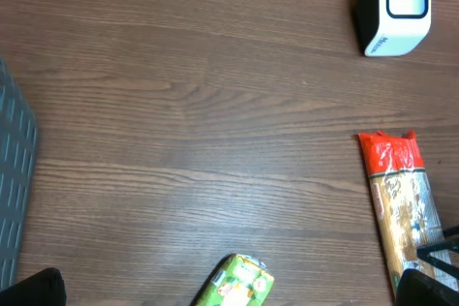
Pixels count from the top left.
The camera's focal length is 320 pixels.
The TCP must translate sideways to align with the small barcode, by 0.007 metres left.
